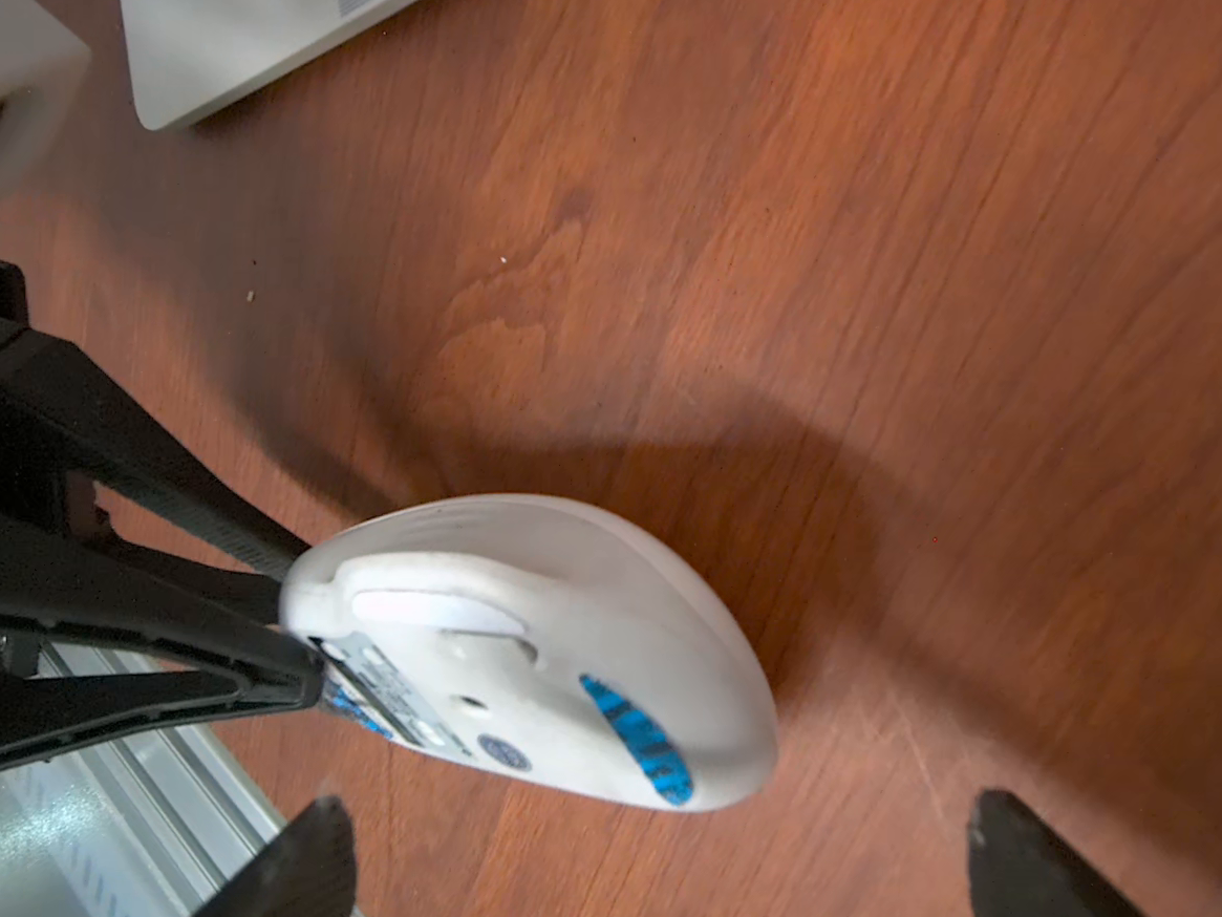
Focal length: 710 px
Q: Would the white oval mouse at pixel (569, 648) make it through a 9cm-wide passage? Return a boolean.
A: true
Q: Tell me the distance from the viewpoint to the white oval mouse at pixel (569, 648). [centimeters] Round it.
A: 12cm
